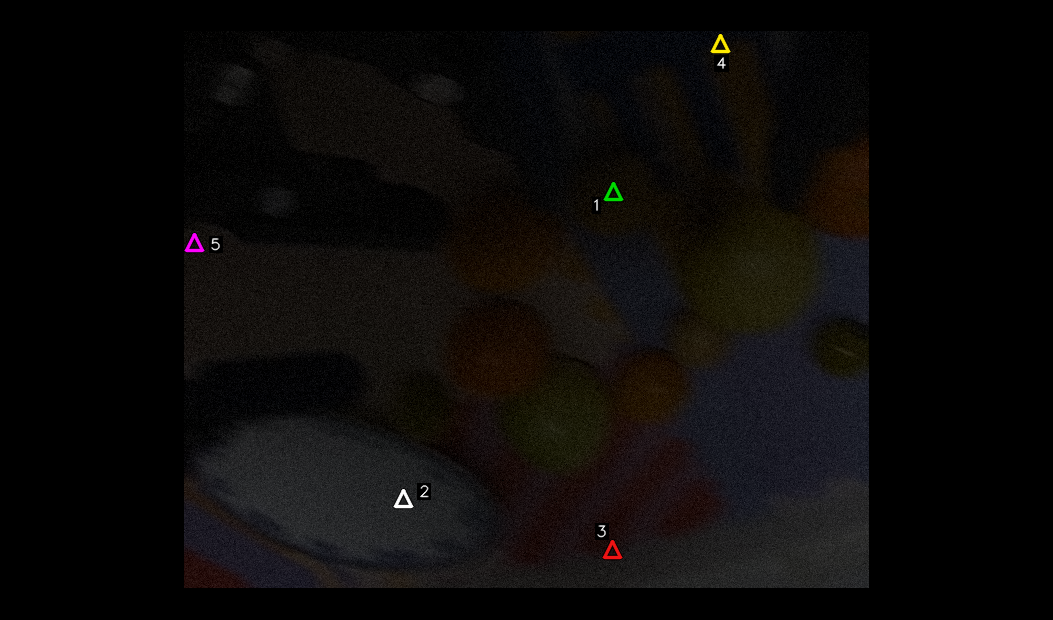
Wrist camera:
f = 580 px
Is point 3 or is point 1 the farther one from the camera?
Point 3.

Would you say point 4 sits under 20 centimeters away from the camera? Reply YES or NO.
YES.

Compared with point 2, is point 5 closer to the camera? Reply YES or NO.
YES.

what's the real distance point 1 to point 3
30 centimeters.

